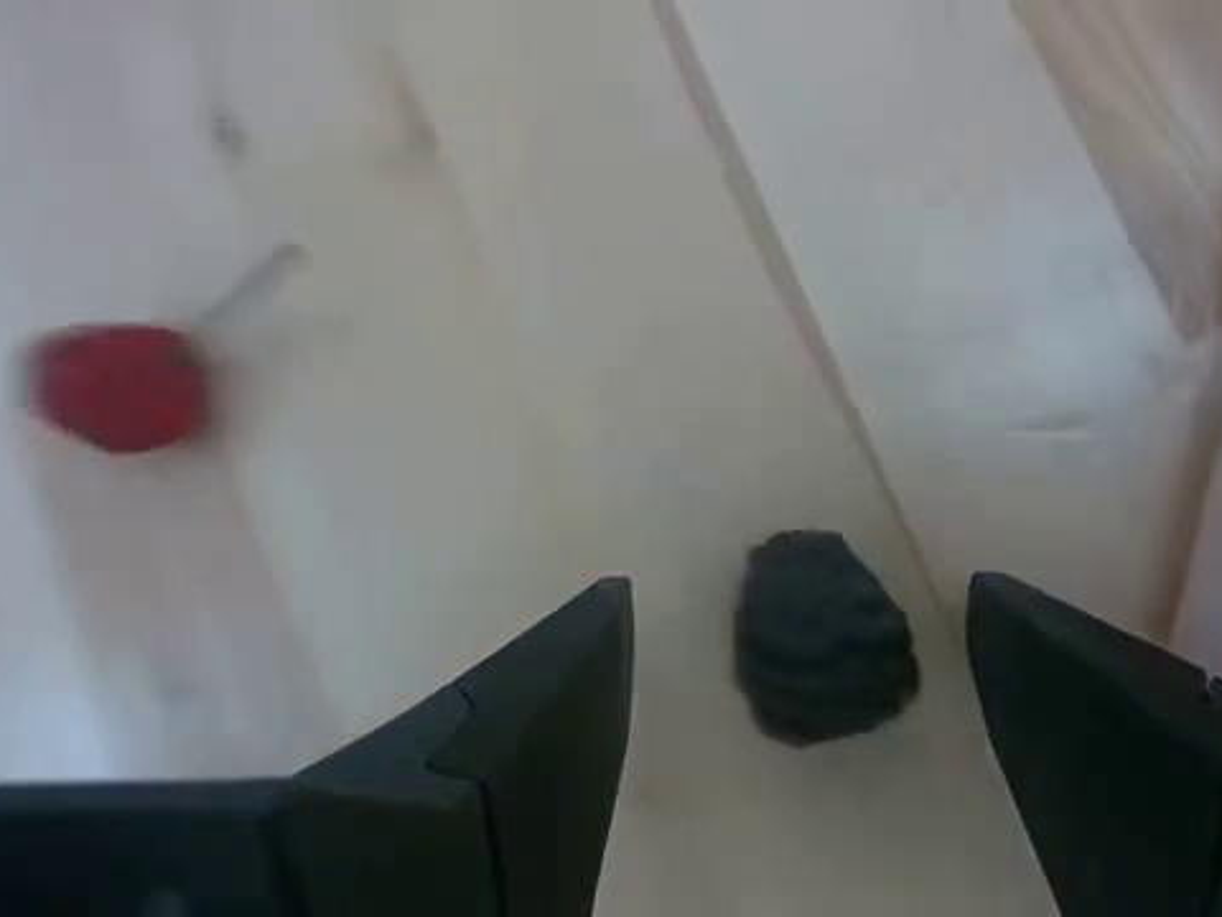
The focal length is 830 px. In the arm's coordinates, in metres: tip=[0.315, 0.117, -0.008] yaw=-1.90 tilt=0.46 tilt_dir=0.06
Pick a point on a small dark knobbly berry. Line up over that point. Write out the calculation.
Small dark knobbly berry: at (823, 640)
Spot straight below the gripper: (805, 598)
Error right in the image: about 0.003 m
Error up in the image: about -0.005 m
Image right, in the arm's axes = (cos(yaw), sin(yaw)) = (cos(-1.90), sin(-1.90)) = (-0.323, -0.946)
Image up, in the arm's axes = (-sin(yaw), cos(yaw)) = (0.946, -0.323)
Move = error right * image right + error up * image up = 0.003 * (-0.323, -0.946) + (-0.005) * (0.946, -0.323) = (-0.006, -0.001) m
New position = tip + move = (0.315, 0.117) + (-0.006, -0.001) = (0.309, 0.116) m
Length of the move = sqrt((-0.006)^2 + (-0.001)^2) = 0.006 m
Lined up already (within 0.02 m)? 0.006 < 0.02, so yes
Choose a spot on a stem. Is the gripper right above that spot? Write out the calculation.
Stem: at (253, 284)
Spot straight below the gripper: (805, 598)
Error right in the image: about -0.090 m
Error up in the image: about 0.049 m
Image right, in the arm's axes = (cos(yaw), sin(yaw)) = (cos(-1.90), sin(-1.90)) = (-0.323, -0.946)
Image up, in the arm's axes = (-sin(yaw), cos(yaw)) = (0.946, -0.323)
Move = error right * image right + error up * image up = -0.090 * (-0.323, -0.946) + 0.049 * (0.946, -0.323) = (0.075, 0.069) m
New position = tip + move = (0.315, 0.117) + (0.075, 0.069) = (0.390, 0.186) m
Length of the move = sqrt(0.075^2 + 0.069^2) = 0.102 m
Lined up (within 0.02 m)? 0.102 >= 0.02, so no
